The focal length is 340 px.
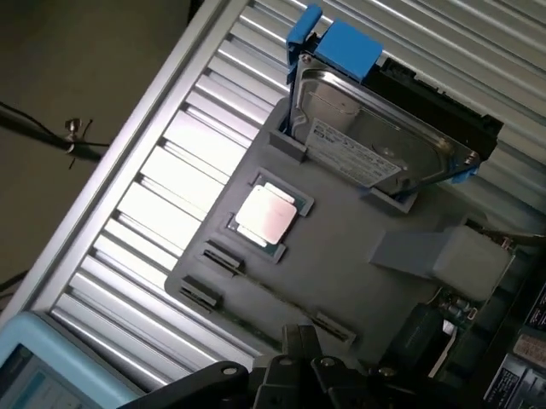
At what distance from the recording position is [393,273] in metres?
0.29

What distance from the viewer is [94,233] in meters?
0.31

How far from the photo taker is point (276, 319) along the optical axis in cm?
29.1

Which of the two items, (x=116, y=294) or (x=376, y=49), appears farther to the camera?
(x=116, y=294)

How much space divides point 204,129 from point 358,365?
0.823ft

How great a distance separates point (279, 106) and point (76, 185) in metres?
1.12

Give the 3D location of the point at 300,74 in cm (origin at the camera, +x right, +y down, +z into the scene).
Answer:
(1.5, -7.0, 17.5)

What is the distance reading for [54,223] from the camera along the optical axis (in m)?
1.17

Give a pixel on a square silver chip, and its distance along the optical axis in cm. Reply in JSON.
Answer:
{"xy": [266, 213], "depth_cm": 28.5}

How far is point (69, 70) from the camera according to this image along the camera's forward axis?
48.03 inches

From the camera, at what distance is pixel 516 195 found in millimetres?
307

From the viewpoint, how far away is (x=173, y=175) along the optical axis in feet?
1.02

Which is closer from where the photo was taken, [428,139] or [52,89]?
[428,139]

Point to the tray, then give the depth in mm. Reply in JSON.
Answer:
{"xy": [359, 248], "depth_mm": 294}

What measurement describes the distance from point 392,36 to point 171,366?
37.3 centimetres

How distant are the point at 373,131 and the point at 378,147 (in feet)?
0.06

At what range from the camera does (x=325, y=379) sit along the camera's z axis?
3.86 inches

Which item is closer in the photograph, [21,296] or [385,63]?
[385,63]

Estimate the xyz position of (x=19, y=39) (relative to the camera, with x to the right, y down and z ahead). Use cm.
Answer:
(-94.7, -63.3, 124.4)

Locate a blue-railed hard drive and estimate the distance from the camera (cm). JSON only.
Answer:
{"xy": [374, 144], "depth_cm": 19.1}
